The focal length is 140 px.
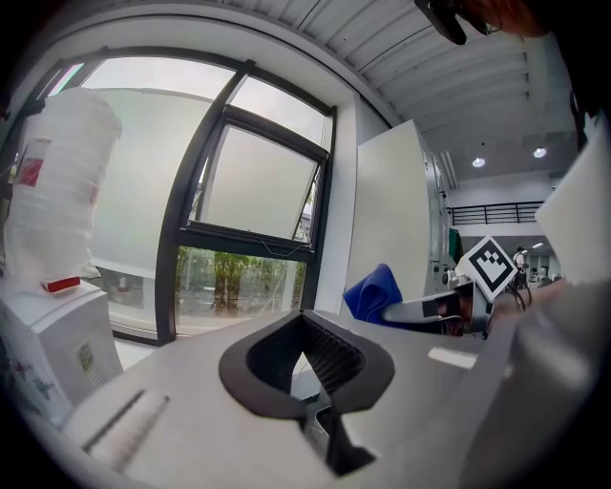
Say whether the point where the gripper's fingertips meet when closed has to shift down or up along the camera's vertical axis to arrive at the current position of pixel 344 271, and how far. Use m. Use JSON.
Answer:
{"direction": "down", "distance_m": 0.118}

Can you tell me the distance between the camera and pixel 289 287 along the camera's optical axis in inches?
44.24

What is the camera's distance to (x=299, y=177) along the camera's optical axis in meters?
1.092

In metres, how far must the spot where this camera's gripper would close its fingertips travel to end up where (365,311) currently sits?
0.110

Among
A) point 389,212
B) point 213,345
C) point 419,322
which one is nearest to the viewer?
point 213,345

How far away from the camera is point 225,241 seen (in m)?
0.730

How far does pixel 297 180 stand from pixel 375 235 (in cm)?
73.1

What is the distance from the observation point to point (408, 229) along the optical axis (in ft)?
1.824

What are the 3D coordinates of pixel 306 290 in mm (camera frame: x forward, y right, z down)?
(1054, 25, 362)

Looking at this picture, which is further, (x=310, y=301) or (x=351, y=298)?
(x=310, y=301)

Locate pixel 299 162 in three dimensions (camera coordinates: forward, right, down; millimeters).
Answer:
(1080, -35, -649)

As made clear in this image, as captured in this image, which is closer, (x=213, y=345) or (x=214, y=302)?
(x=213, y=345)

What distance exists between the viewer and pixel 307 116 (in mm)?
1031

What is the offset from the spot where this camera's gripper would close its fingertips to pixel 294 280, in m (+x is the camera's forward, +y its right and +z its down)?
(1.030, -0.082, 0.250)

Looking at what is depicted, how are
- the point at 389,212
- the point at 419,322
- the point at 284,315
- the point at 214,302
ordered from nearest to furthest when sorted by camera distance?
the point at 284,315 → the point at 419,322 → the point at 389,212 → the point at 214,302

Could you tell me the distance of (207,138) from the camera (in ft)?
2.050

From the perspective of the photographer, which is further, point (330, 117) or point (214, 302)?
point (330, 117)

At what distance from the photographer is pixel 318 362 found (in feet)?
0.275

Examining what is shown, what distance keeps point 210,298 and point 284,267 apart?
1.857 ft

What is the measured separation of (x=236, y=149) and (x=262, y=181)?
29.3 cm

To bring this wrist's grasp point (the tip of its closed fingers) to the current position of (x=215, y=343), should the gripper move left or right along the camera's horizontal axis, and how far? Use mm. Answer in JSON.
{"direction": "left", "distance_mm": 52}

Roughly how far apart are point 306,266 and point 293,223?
13.97 inches

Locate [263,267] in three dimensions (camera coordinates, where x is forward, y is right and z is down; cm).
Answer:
(99.4, -28.1, 17.8)

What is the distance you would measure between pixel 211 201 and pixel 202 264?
0.393 meters

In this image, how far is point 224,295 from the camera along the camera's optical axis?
0.865 m

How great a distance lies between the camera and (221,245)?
28.26 inches

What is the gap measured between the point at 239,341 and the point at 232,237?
2.501ft
